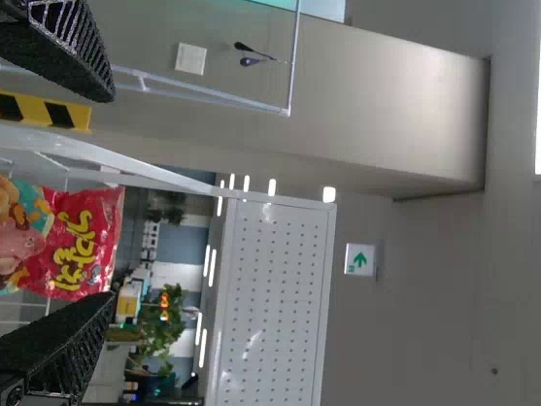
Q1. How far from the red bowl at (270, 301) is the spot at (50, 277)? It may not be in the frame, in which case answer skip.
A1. skip

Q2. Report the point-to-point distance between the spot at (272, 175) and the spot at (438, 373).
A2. Around 1.43 meters.

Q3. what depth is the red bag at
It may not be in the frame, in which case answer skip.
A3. Around 0.49 meters.

